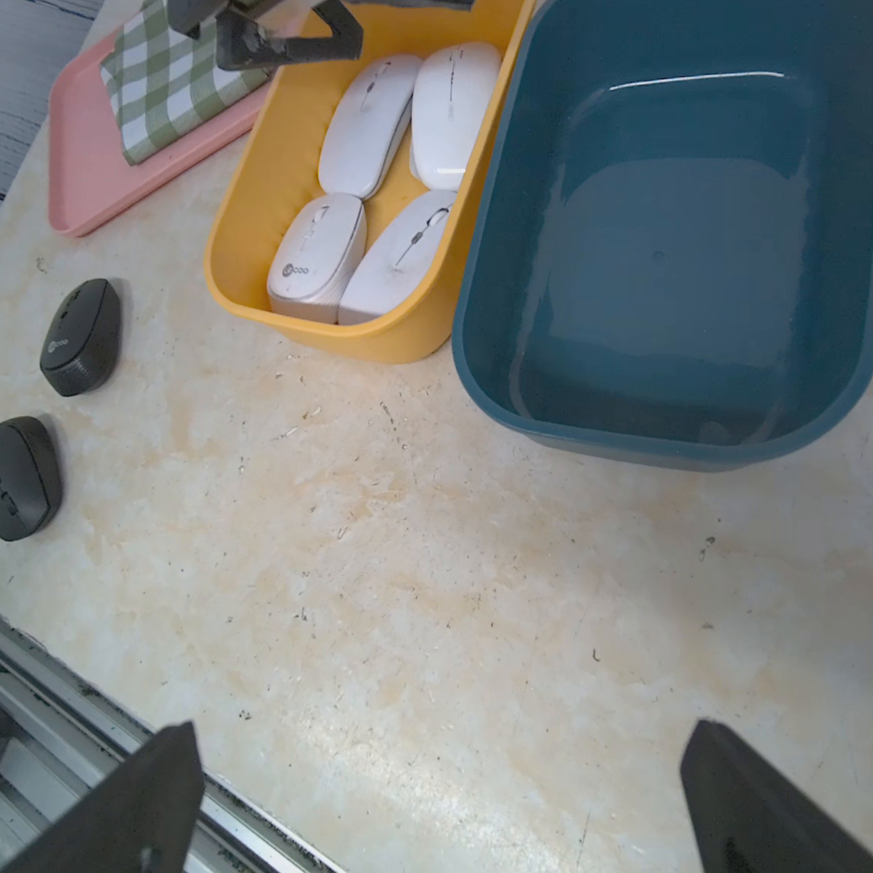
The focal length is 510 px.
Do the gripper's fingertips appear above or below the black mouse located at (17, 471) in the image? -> below
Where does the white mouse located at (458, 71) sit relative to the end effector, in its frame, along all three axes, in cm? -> 0.4 cm right, 13.5 cm up, 30.7 cm forward
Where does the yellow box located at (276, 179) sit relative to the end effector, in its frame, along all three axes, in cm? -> 11.4 cm left, 8.0 cm up, 30.6 cm forward
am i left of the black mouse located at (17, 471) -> no
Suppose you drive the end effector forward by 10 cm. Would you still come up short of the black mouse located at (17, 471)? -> yes
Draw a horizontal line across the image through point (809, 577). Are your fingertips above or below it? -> below
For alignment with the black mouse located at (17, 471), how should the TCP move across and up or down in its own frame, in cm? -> 31.2 cm left, 9.6 cm down
